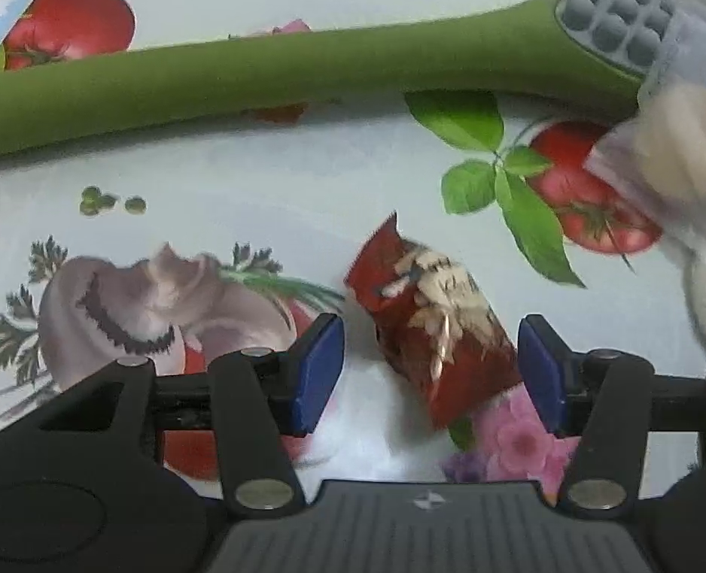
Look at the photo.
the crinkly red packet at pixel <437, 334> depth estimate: 0.159 m
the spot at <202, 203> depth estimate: 0.197 m
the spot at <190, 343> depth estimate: 0.177 m
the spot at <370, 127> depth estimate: 0.219 m
